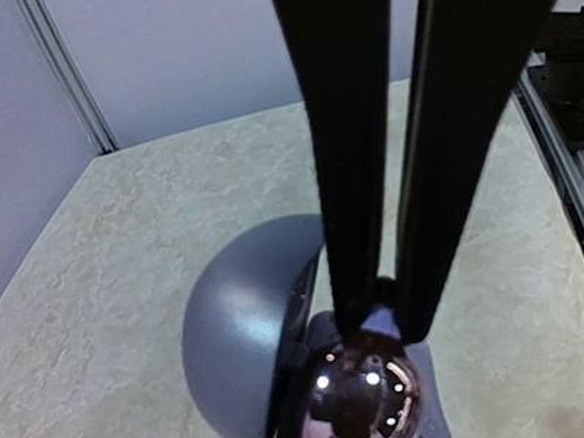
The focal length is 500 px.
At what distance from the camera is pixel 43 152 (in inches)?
30.27

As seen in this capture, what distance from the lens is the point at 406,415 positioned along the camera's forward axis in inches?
2.41

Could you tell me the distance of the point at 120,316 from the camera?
1.634 ft

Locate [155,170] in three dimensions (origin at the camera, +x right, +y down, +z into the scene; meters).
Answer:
(-0.207, -0.073, 0.733)

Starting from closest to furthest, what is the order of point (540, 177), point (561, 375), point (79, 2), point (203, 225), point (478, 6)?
point (478, 6)
point (561, 375)
point (540, 177)
point (203, 225)
point (79, 2)

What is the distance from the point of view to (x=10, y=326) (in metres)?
0.557

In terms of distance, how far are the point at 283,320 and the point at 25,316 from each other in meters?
0.608

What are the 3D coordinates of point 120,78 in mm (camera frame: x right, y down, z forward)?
(-313, -251, 840)

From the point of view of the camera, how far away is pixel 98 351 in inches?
18.41

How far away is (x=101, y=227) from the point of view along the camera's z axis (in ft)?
2.154

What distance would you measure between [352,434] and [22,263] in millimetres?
734

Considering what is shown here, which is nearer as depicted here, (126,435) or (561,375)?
(561,375)

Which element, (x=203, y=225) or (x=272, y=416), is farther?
(x=203, y=225)

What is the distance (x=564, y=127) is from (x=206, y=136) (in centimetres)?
51.6

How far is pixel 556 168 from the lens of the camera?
0.451 meters

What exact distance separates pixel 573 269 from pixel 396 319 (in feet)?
1.154

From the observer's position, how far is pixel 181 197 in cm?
64.0

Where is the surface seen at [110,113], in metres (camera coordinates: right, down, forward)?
(-0.347, -0.198, 0.890)

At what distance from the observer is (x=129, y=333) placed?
0.473 meters

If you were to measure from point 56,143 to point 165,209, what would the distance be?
1.077 ft

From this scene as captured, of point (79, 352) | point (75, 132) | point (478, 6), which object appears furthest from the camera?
point (75, 132)

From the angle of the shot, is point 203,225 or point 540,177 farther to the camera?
point 203,225

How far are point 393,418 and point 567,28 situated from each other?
513mm
